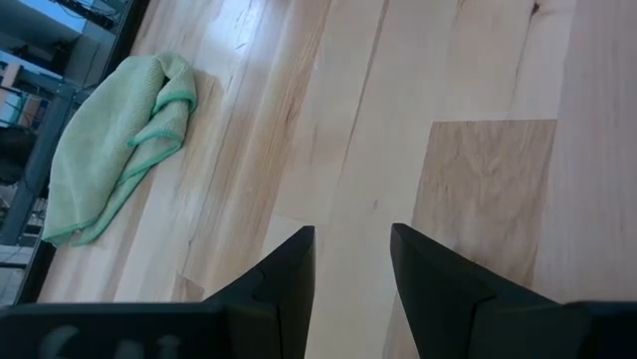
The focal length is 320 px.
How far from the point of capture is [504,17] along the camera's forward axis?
13.7cm

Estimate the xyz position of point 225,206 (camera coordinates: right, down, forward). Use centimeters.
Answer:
(-6.7, 1.7, 22.3)

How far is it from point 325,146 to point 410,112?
5.0 cm

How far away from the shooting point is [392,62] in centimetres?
16.8

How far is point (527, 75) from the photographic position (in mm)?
124

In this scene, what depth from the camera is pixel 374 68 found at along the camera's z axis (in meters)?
0.17

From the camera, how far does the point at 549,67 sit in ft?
0.40

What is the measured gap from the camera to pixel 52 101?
241.0cm

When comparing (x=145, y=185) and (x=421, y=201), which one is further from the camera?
(x=145, y=185)

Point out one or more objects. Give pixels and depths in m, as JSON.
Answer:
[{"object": "sage towel", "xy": [114, 146], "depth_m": 0.322}]

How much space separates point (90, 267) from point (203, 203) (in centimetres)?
20.7

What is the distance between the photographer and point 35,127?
238.6 centimetres

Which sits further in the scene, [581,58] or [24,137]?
[24,137]

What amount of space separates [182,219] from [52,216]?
23.7 centimetres

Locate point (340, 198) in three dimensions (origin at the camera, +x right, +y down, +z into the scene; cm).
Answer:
(1.0, 0.8, 16.4)

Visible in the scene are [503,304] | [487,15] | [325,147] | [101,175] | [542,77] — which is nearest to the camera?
[503,304]

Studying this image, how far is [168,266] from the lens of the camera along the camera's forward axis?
0.25 metres
